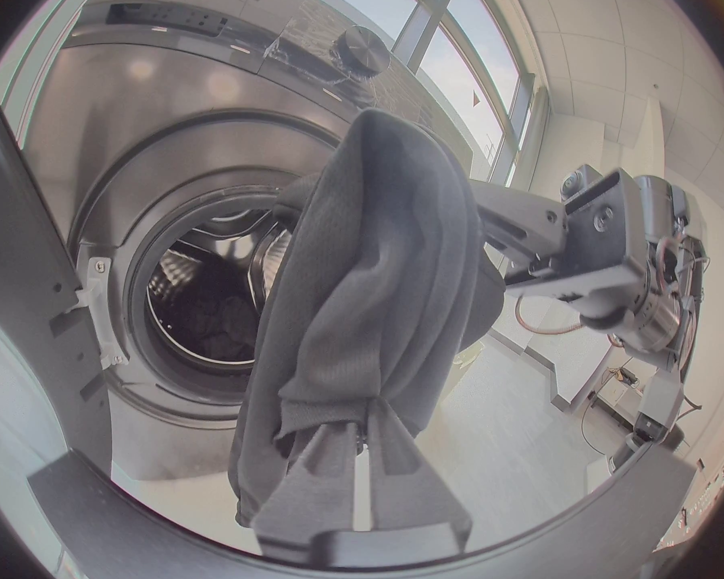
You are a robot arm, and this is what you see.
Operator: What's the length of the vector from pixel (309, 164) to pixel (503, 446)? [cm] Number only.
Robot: 122.1
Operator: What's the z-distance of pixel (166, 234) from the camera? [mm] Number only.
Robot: 136
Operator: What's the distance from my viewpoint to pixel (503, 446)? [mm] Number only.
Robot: 710
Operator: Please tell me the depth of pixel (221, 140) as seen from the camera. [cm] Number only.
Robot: 12.9
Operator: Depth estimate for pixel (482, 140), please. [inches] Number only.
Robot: 52.6
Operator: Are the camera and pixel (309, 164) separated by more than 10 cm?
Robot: yes
